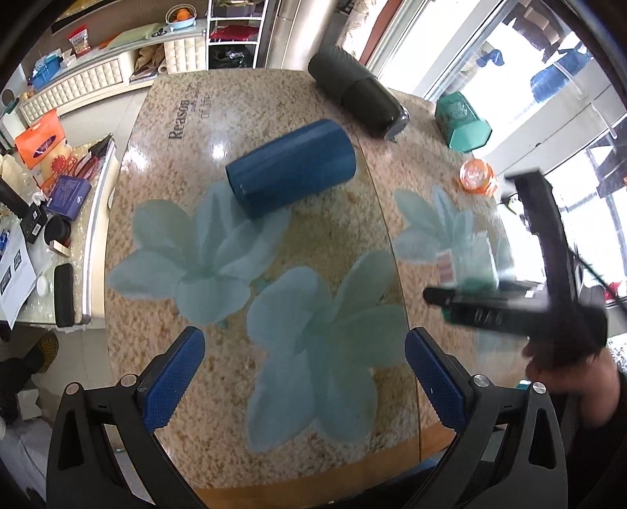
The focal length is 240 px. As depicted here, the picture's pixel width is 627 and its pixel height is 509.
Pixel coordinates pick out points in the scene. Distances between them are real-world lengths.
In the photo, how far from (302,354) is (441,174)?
1.151ft

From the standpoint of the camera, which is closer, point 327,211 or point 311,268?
point 311,268

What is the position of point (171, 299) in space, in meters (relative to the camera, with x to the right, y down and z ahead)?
(-0.127, 0.036, 0.196)

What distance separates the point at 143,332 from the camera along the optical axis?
0.18m

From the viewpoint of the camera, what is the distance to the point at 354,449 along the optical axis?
19.5 centimetres

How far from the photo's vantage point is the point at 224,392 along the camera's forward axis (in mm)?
186

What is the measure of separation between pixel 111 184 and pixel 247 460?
83.0cm

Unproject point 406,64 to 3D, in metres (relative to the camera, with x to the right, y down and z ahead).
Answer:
(0.664, -1.328, 1.122)

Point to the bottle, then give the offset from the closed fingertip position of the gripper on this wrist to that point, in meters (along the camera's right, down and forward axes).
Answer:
[470, 266], offset (0.140, -0.029, 0.043)

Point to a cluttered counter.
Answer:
[51,220]

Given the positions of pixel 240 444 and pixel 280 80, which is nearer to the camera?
pixel 240 444

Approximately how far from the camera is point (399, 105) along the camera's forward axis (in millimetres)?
269

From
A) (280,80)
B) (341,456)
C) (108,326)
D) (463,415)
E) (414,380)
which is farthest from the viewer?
(280,80)

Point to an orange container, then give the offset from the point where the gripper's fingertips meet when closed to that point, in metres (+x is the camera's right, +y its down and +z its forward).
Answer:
(476, 176), offset (0.284, -0.177, 0.186)

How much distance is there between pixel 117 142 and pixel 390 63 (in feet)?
5.79

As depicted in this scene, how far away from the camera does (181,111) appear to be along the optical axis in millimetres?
255

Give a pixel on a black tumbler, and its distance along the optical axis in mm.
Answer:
(357, 95), 274 mm

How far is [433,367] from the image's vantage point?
0.08 metres

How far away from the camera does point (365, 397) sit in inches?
8.47

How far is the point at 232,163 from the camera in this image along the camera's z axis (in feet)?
0.64

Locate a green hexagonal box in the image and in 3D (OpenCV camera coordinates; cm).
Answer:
(462,121), at (27.6, -24.8, 31.3)

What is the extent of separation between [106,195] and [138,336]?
2.113 feet

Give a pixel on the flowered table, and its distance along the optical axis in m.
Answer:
(321, 243), 0.250 m
